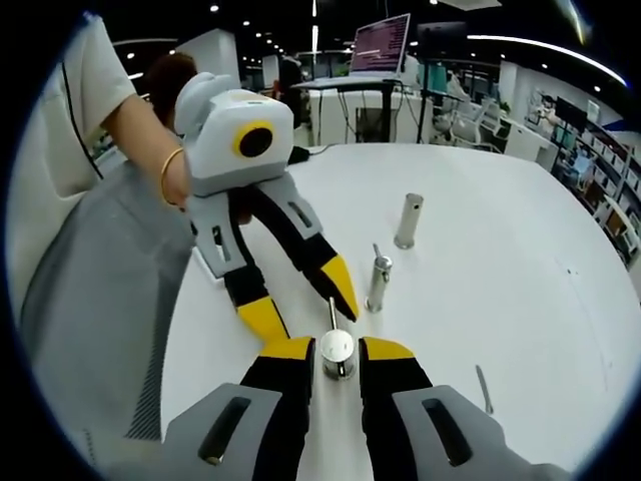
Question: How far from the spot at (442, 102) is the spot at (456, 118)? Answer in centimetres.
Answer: approx 23.2 cm

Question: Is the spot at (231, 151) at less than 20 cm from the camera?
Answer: Yes.

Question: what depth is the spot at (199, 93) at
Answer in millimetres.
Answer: Maybe 88 mm.

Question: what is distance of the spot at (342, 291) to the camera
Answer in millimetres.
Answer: Roughly 147 mm.

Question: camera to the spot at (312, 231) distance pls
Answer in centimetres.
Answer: 15.8 cm or so.

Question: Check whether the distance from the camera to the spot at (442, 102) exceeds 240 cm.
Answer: No.

